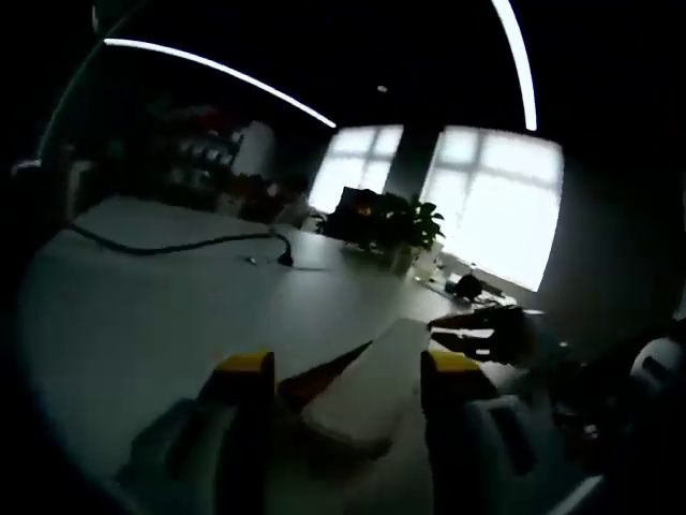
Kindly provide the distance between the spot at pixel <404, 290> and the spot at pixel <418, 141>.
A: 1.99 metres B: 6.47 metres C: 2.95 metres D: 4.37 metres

C

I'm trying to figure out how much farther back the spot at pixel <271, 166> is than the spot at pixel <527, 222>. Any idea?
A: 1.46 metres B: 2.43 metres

B

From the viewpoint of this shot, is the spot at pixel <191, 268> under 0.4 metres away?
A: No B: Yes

B

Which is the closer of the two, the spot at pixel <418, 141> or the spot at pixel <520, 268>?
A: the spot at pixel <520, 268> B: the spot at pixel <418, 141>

A

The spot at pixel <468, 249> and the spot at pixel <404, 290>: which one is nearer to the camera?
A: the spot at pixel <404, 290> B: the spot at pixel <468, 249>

A

